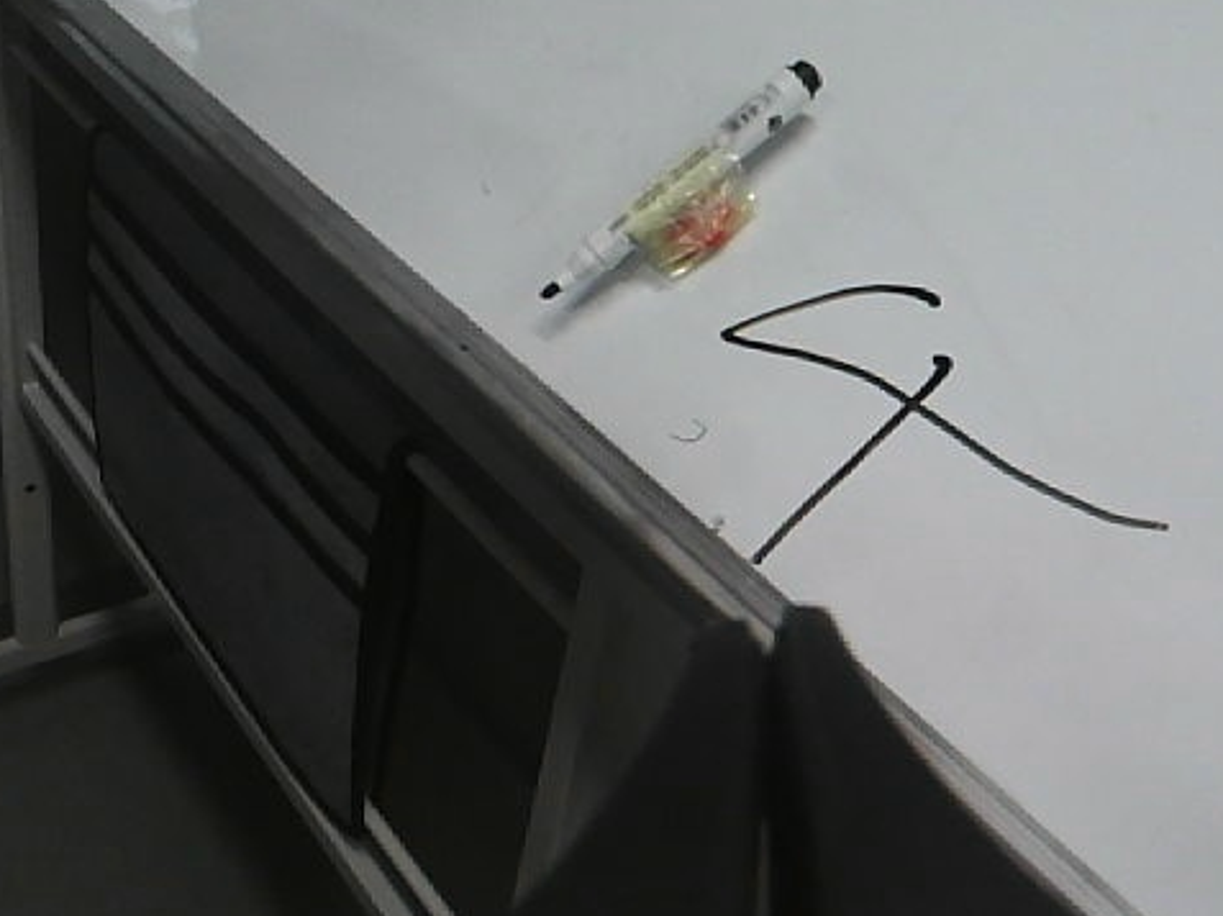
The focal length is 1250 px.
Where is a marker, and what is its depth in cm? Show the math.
Pixel: (696, 203)
Opposite edges: (666, 169), (728, 240)
Span in the image = √((728 − 666)² + (240 − 169)²) = 94 px
Real span ≈ 3.5 cm
Distance from the camera = focal length × real span ÷ span in the image = 1250 × 3.5 ÷ 94 = 46.5 cm
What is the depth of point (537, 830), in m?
0.599
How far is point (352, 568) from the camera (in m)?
0.675
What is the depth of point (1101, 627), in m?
0.357
